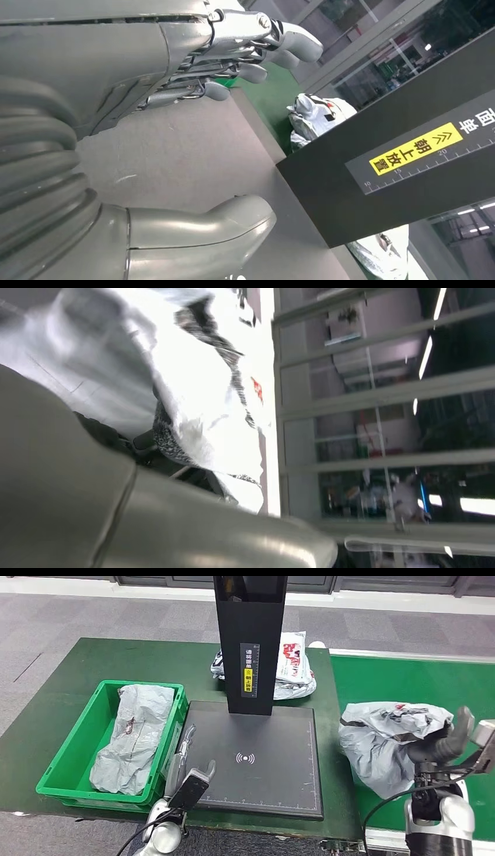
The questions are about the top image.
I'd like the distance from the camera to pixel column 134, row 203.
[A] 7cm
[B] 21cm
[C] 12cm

[B] 21cm

